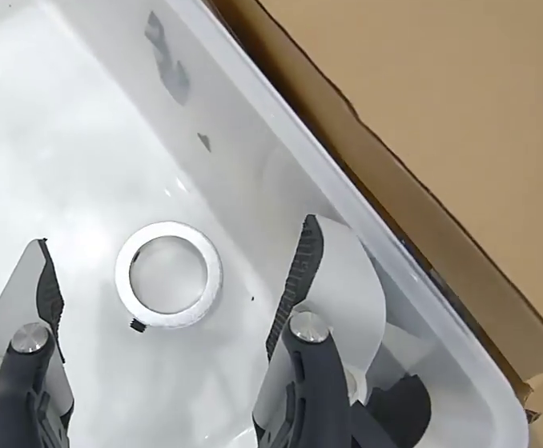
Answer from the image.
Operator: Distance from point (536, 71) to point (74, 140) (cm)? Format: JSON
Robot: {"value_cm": 21.7}
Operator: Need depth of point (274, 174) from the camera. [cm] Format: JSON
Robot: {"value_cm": 13.0}
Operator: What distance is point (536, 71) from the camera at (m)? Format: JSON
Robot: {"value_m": 0.191}
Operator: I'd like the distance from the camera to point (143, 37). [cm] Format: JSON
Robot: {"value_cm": 14.8}
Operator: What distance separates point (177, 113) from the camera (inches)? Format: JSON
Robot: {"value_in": 6.7}
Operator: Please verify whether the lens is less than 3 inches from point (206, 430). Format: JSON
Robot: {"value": false}
